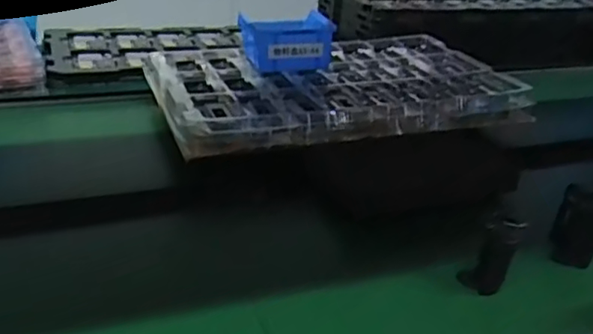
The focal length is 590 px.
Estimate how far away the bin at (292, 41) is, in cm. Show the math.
Opposite edges: (241, 35), (335, 31)
Actual span ≈ 14.3 cm
Apparent span = √((335 - 241)² + (35 - 31)²) = 94 px
Depth = focal length × actual span / apparent span = 590 × 14.3 / 94 = 89.8 cm
